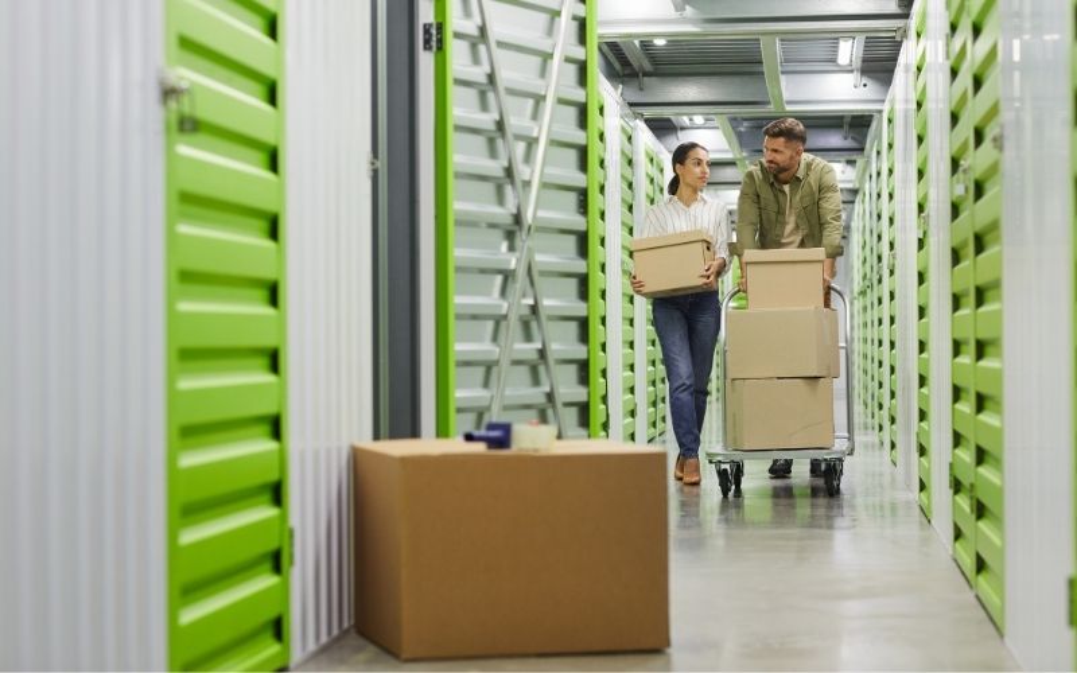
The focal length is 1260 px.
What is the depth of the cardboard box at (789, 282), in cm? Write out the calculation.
Edge pixels: (743, 277), (824, 277)
True size ≈ 35.4 cm
Apparent size = 824 - 743 = 81 px
Depth = focal length × true size / apparent size = 1260 × 35.4 / 81 = 550.7 cm
